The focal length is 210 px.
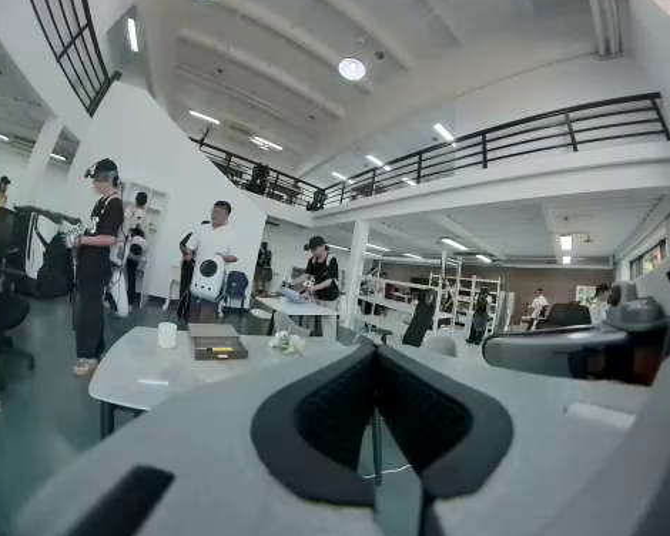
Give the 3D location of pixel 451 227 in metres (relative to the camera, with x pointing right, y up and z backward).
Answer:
(2.602, 0.885, -4.312)

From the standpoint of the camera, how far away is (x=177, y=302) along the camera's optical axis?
3277 millimetres

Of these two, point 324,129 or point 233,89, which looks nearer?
point 233,89

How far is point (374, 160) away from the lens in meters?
7.650

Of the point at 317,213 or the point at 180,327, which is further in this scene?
the point at 317,213

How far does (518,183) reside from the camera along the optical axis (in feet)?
6.729

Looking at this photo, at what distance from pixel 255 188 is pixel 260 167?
2.180ft

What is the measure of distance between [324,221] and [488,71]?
5485mm

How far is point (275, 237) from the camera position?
7130 millimetres

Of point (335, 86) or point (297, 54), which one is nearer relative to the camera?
point (297, 54)

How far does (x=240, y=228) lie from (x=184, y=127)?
589.6 cm

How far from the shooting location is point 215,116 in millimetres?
6518

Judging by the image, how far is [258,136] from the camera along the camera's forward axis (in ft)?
24.882

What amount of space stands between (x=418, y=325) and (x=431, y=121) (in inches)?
238.89

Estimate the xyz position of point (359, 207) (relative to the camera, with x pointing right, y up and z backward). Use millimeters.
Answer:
(552, 1387, -4757)

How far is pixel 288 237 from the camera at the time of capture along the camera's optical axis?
24.295ft

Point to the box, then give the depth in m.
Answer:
(217,344), 1.010 m

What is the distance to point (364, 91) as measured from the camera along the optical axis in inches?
204.04
